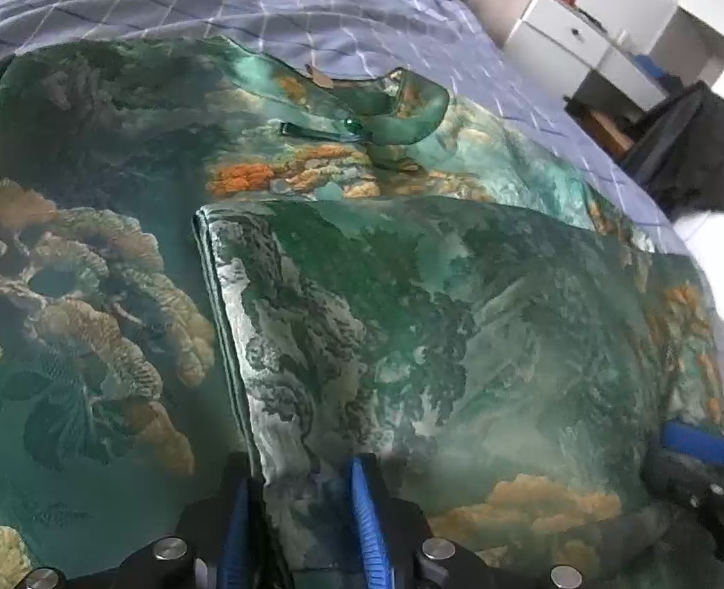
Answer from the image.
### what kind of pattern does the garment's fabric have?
it has a painterly landscape pattern with trees and cloud-like foliage.

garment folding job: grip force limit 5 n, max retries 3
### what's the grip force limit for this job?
5 n

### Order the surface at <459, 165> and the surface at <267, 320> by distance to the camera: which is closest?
The surface at <267, 320>

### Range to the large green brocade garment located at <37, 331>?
88mm

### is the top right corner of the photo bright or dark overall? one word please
bright

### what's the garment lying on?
it's lying on a bed with a blue-grey checked cover.

